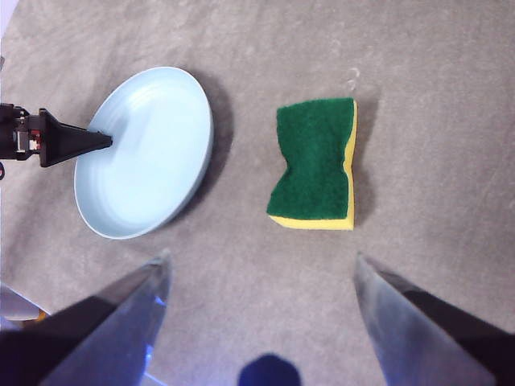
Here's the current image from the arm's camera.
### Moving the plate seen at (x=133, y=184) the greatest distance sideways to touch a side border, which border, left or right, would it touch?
Right

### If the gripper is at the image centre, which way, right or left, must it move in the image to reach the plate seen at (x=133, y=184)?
Left

